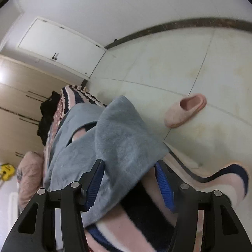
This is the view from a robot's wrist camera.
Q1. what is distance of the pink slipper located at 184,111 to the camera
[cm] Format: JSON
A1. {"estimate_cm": 53.6}

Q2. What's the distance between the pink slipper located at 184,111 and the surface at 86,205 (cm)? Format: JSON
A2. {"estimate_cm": 58.5}

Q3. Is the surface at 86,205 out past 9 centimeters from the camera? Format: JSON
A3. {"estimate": false}

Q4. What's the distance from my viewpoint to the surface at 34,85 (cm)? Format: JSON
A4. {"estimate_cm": 148.9}

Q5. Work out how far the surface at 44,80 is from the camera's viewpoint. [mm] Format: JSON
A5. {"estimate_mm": 1558}

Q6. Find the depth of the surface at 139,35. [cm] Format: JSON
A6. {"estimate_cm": 130.5}

